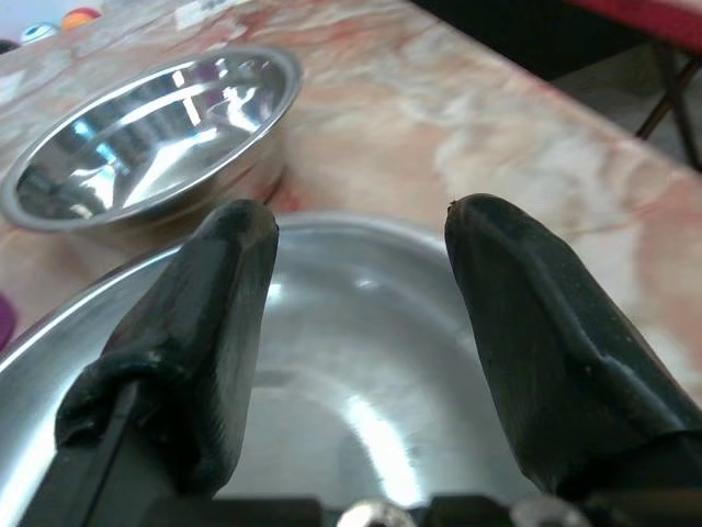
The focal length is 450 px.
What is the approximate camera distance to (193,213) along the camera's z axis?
0.171 meters

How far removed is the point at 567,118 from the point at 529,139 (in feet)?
0.072

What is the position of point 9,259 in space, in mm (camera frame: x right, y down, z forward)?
(-174, 0, 225)

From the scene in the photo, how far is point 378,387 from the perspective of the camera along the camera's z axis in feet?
0.449

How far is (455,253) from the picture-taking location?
0.311 feet

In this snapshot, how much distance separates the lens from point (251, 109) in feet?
0.762

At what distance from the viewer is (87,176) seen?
0.225 m

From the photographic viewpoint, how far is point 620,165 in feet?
0.573

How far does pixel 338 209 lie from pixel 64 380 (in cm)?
11.9

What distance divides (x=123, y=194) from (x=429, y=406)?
7.41 inches

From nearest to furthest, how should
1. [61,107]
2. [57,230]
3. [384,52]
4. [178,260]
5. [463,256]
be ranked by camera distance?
[178,260] → [463,256] → [57,230] → [384,52] → [61,107]

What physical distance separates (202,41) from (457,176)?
342 mm

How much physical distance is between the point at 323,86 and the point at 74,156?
14.5cm

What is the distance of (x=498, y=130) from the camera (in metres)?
0.208

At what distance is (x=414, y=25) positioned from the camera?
1.024ft

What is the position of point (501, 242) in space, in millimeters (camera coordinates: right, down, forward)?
(25, -3, 73)

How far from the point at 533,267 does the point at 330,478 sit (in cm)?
9.1

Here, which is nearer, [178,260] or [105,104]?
[178,260]

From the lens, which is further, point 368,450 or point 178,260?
point 368,450

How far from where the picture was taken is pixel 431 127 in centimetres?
22.0

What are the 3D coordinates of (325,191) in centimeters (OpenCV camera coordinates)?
(-1.1, -3.1, 20.3)

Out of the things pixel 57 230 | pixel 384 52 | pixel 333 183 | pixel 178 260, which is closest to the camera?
pixel 178 260
